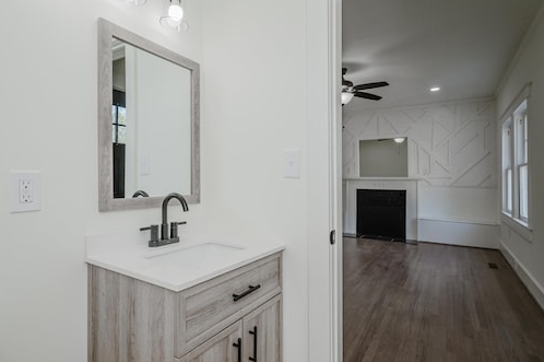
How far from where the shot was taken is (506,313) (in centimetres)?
281

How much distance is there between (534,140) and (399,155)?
10.8ft

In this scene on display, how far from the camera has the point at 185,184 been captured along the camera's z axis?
59.4 inches

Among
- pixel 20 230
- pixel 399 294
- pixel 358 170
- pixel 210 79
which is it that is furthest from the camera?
pixel 358 170

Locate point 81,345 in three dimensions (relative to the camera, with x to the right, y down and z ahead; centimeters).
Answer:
(-73, 63, 108)

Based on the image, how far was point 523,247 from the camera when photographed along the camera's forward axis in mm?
3751

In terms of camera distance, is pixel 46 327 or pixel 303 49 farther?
pixel 303 49

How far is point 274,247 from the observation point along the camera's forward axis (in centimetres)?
128

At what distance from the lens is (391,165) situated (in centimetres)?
657

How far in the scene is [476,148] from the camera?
5637mm

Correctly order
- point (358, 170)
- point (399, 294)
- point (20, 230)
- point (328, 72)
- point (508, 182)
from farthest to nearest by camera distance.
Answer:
1. point (358, 170)
2. point (508, 182)
3. point (399, 294)
4. point (328, 72)
5. point (20, 230)

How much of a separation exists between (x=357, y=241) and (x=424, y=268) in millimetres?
1909

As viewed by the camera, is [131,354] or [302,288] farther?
[302,288]

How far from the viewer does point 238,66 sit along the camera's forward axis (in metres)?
1.50

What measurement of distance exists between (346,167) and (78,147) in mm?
6269

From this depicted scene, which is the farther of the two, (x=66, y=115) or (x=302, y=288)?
(x=302, y=288)

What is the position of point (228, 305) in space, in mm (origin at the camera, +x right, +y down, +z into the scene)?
(-155, 441, 1029)

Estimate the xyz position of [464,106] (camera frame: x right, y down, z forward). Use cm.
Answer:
(358, -138, 574)

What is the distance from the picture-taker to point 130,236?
1239mm

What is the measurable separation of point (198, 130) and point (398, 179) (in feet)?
18.3

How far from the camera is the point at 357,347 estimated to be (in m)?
2.17

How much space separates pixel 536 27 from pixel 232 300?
3.82 meters

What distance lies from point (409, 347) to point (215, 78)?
2272 millimetres
